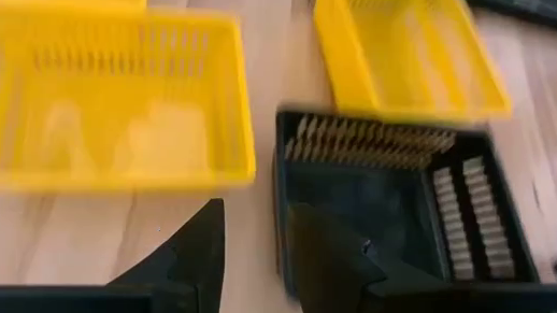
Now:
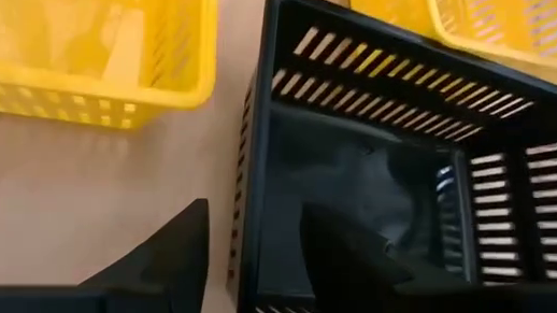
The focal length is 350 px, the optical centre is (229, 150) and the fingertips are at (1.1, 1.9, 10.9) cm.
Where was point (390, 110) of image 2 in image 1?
[368, 156]
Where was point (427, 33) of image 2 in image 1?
[370, 110]
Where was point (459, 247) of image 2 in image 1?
[436, 238]
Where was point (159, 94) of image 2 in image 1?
[224, 174]
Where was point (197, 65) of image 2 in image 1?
[245, 155]
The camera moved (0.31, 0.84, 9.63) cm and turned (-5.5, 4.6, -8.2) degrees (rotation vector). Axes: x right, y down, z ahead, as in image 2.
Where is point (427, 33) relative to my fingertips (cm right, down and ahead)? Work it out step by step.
Same point in image 1: (370, 110)
Lens distortion: small
With the camera's turn undone = (370, 110) rotated by (5.5, -4.6, 8.2) degrees = (346, 96)
Shift in x = 346 - 427 = -81 px
Pixels from centre = 346 - 229 = 117 px
Depth = (focal length * move right - pixels from centre * move ahead) / shift = (350 * 0.31 - 117 * 9.63) / (-81) = (108.5 - 1126.71) / (-81) = -1018.21 / (-81) = 12.6 cm
Right of the camera = (x - centre x) * depth / focal length = (427 - 229) * 12.6 / 350 = 7.1 cm
Down from the camera = (y - centre y) * depth / focal length = (33 - 150) * 12.6 / 350 = -4.2 cm
Offset = (right, down, depth) - fingertips = (7.1, -4.2, 12.6) - (1.1, 1.9, 10.9) = (6.0, -6.1, 1.7) cm
Would closing now pinch that exact spot? no
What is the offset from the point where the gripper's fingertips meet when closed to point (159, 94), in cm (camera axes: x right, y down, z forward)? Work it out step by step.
Same point in image 1: (224, 174)
Lens distortion: small
With the camera's turn undone = (224, 174) rotated by (5.5, -4.6, 8.2) degrees = (195, 138)
Shift in y = 138 - 94 = 44 px
Pixels from centre = 138 - 150 = -12 px
Depth = (focal length * move down - pixels from centre * move ahead) / shift = (350 * 0.84 - (-12) * 9.63) / 44 = (294 - (-115.56)) / 44 = 409.56 / 44 = 9.3 cm
Right of the camera = (x - centre x) * depth / focal length = (159 - 229) * 9.3 / 350 = -1.9 cm
Down from the camera = (y - centre y) * depth / focal length = (94 - 150) * 9.3 / 350 = -1.5 cm
Offset = (right, down, depth) - fingertips = (-1.9, -1.5, 9.3) - (1.1, 1.9, 10.9) = (-3.0, -3.4, -1.6) cm
Would closing now pinch that exact spot? no
